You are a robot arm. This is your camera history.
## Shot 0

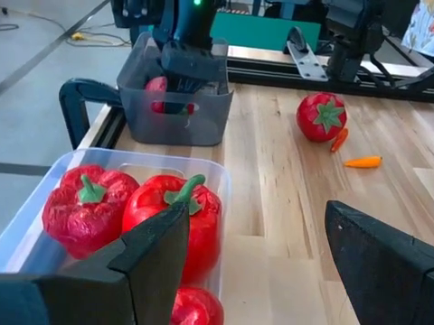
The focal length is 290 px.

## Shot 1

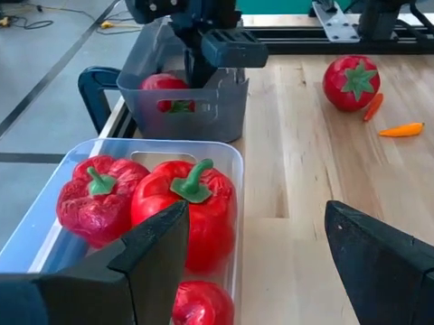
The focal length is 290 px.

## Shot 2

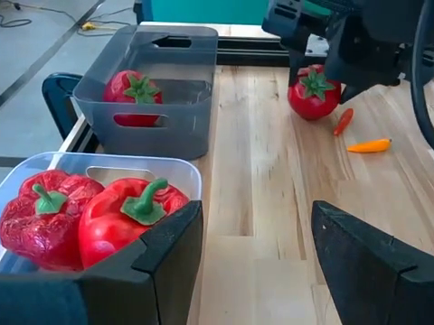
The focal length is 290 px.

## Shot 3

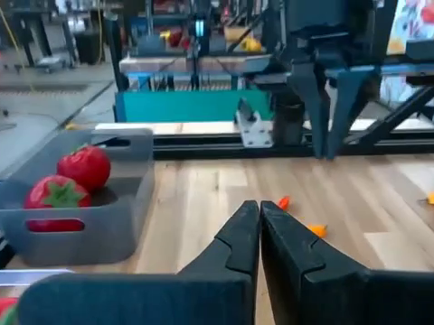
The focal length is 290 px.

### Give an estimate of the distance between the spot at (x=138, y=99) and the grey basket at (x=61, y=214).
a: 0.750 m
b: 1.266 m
b: 1.266 m

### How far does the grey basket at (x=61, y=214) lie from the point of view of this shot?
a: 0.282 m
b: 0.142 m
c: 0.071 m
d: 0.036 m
a: 0.282 m

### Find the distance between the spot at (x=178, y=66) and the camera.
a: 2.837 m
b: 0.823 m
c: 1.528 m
c: 1.528 m

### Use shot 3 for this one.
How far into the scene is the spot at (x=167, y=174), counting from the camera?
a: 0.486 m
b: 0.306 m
a: 0.486 m

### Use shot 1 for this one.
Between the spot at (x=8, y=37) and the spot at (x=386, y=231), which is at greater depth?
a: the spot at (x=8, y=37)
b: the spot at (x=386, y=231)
a: the spot at (x=8, y=37)

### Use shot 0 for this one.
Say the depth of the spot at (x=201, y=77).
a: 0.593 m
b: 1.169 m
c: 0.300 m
c: 0.300 m

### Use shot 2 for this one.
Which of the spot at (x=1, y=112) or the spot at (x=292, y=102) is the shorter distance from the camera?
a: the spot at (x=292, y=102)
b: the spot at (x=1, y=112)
a: the spot at (x=292, y=102)

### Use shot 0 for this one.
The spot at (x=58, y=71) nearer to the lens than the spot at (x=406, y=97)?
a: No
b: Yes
a: No

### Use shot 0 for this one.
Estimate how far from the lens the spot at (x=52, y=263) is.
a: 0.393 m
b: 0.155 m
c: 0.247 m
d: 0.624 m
c: 0.247 m

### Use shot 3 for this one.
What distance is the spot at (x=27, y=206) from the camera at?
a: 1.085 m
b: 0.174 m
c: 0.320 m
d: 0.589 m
c: 0.320 m

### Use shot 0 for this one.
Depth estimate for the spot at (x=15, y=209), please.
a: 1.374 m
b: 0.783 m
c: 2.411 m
a: 1.374 m

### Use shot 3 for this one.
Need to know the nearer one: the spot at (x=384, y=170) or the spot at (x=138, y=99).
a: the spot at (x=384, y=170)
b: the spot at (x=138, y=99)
a: the spot at (x=384, y=170)

